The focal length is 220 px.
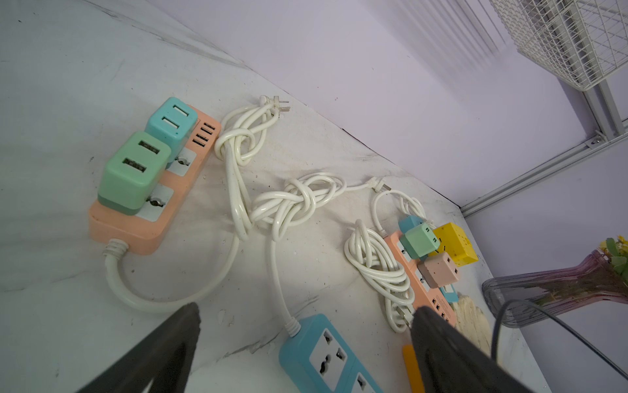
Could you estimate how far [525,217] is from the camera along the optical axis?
66.7 cm

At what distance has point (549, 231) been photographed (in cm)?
61.4

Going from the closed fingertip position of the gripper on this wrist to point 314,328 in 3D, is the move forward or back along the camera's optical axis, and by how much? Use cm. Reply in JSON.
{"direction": "forward", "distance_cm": 11.4}

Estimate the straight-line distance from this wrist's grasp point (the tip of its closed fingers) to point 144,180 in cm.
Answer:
13.4

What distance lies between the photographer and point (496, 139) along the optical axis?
586mm

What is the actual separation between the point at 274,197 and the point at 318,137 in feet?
0.844

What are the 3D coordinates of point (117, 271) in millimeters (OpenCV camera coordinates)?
(-146, 56, 168)

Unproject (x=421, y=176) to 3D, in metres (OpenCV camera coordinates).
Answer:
(0.348, -0.051, 0.679)

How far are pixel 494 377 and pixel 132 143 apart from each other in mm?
211

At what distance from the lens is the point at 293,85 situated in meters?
0.465

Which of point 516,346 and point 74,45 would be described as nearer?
point 74,45

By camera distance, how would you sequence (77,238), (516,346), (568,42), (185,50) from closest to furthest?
(77,238) < (185,50) < (568,42) < (516,346)

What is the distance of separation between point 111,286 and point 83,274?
0.021 metres

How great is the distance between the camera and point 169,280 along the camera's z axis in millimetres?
189

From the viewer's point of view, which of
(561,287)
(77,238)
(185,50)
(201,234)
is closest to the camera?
(77,238)

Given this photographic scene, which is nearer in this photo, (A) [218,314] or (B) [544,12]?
(A) [218,314]

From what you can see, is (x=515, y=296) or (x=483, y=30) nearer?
(x=483, y=30)

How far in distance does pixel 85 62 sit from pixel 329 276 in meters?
0.371

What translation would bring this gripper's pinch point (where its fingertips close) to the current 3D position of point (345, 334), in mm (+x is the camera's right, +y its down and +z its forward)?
(43, 106, 166)

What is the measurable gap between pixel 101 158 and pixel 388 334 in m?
0.382

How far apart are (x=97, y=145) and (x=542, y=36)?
26.86 inches

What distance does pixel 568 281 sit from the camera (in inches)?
17.70

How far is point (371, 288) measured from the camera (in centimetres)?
32.7

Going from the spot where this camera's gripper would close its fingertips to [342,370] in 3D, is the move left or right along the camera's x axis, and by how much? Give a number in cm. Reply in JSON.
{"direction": "right", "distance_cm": 3.2}

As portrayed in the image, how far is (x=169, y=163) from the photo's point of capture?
0.206m

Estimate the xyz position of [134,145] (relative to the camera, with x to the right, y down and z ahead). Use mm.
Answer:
(-120, -31, 151)

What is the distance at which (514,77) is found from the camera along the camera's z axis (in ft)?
1.526
